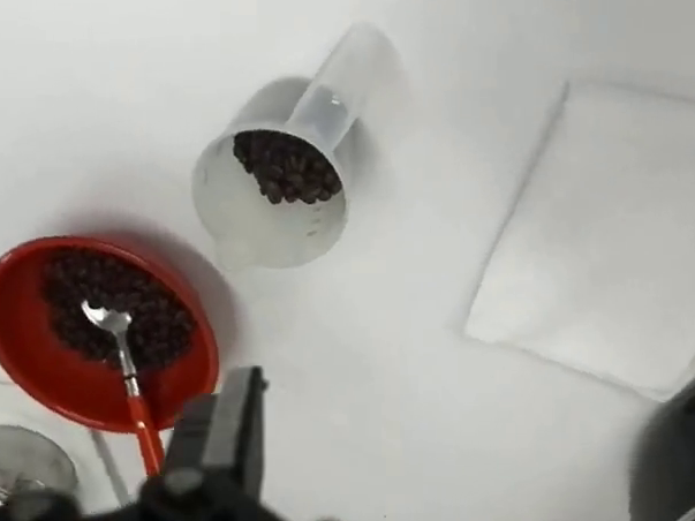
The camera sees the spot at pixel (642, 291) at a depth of 50.3 centimetres.
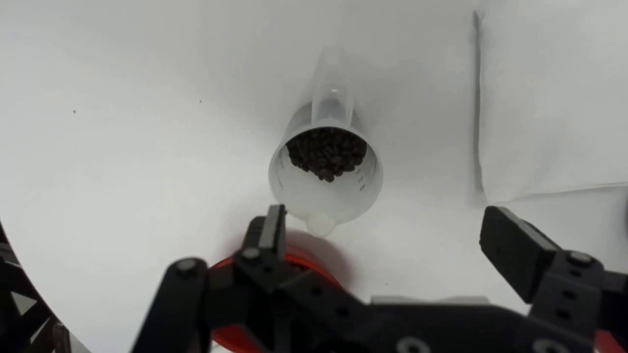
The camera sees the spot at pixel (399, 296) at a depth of 44.0 centimetres.
